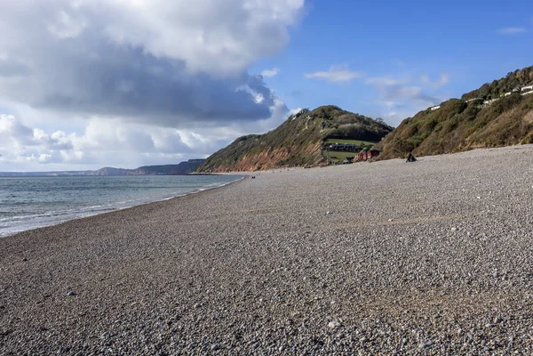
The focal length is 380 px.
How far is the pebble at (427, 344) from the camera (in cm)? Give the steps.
Opposite edges: (418, 347), (433, 342)
Physical size ≈ 14.7 cm
Size in the image = √((433 - 418)² + (347 - 342)²) = 16 px
Depth = focal length · physical size / size in the image = 380 · 14.7 / 16 = 349.1 cm
